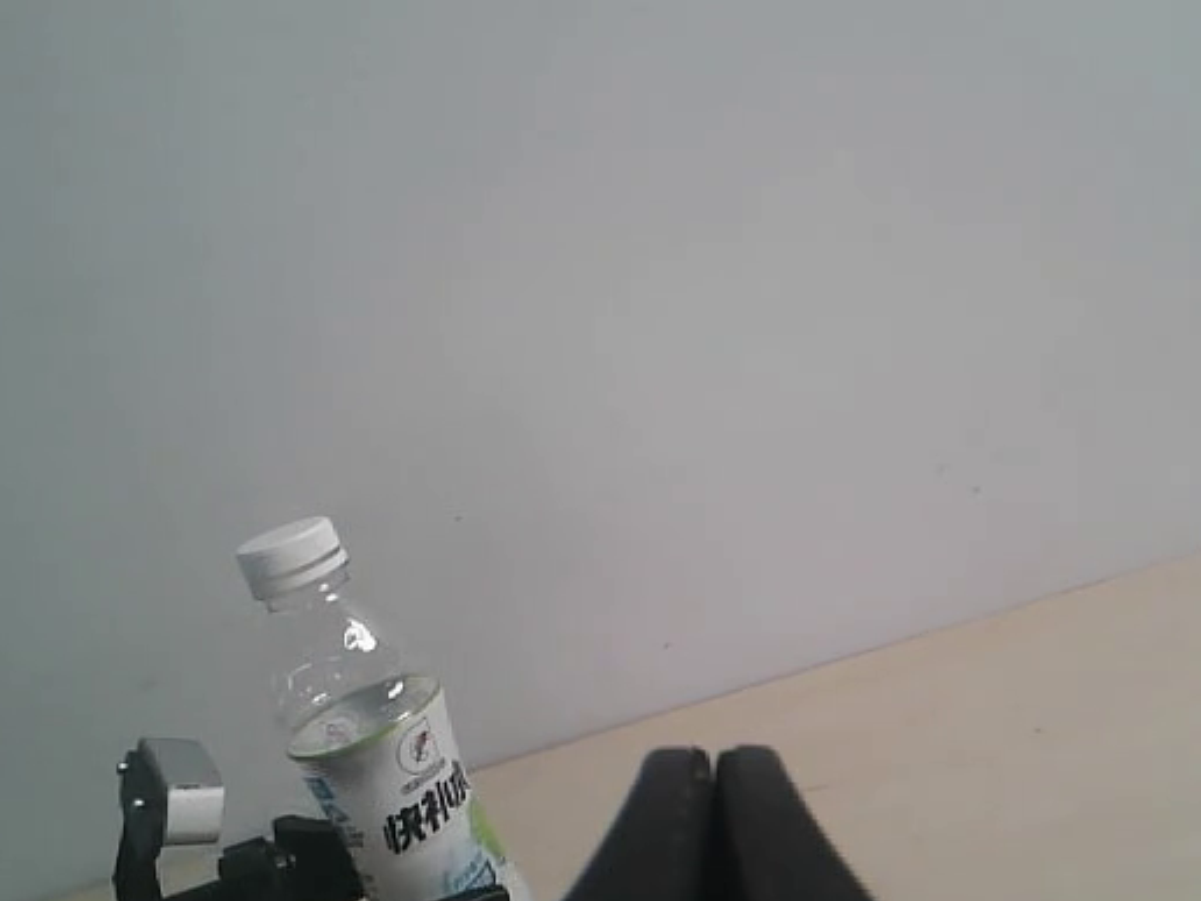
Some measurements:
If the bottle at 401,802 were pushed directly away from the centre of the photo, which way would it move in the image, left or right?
Left.
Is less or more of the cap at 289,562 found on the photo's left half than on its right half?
More.
